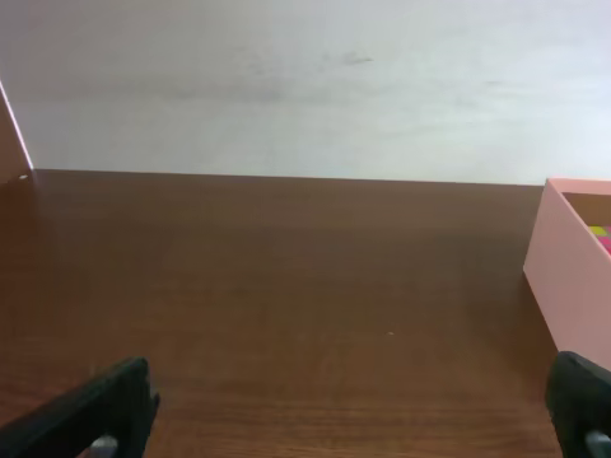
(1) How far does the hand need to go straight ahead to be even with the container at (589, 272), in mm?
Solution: 174
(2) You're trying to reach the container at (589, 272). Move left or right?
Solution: right
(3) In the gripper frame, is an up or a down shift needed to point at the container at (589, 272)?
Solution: down
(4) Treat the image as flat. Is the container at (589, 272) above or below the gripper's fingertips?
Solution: above
